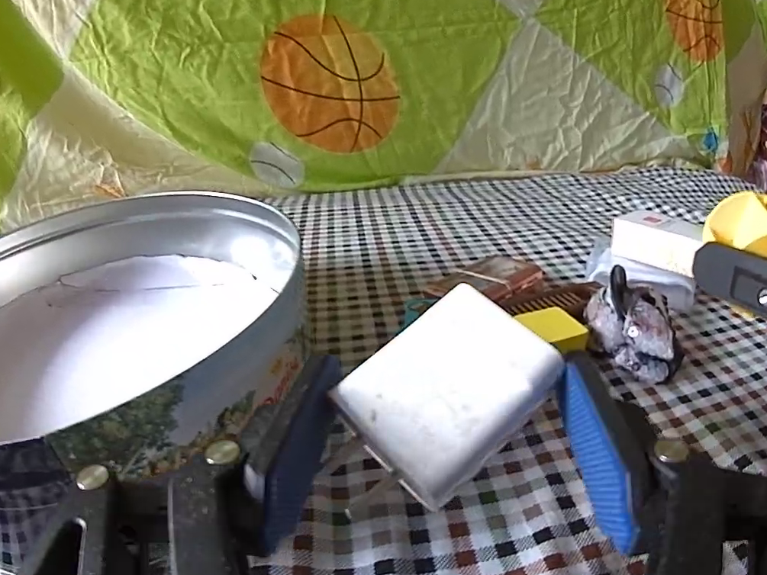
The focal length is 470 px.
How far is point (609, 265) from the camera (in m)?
0.304
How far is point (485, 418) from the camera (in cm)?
9.9
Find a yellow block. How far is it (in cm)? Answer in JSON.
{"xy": [555, 327], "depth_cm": 22.6}
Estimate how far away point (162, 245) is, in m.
0.303
